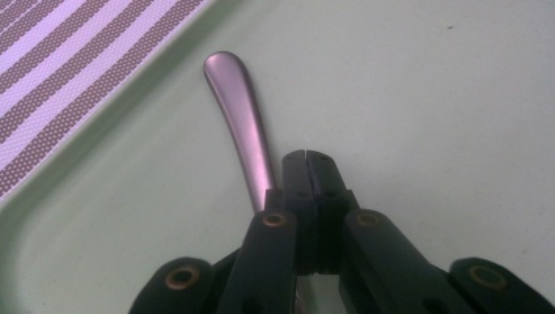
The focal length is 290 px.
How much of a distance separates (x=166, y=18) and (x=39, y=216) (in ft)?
0.362

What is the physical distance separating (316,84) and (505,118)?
8.1 centimetres

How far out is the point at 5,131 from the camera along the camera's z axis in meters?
0.137

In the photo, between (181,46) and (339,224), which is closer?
(339,224)

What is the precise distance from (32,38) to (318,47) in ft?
0.501

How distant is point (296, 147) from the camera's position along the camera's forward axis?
0.121 m

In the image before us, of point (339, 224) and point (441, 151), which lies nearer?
point (339, 224)

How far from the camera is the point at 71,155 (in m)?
0.120

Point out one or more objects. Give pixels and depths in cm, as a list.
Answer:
- metal handle (241, 118): 12.3 cm

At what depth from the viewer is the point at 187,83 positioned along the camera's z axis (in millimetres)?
132

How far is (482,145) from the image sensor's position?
0.381 ft

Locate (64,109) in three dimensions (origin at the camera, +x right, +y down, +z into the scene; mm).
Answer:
(-104, -24, 138)

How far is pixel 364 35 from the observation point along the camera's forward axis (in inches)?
5.25

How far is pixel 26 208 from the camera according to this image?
11.6cm

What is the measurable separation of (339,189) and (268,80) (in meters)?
0.069

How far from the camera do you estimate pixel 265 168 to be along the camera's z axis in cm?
10.0

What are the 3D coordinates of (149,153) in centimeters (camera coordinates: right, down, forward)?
(-5.6, -0.2, 12.5)

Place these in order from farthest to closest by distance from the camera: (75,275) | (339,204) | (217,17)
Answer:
(217,17)
(75,275)
(339,204)
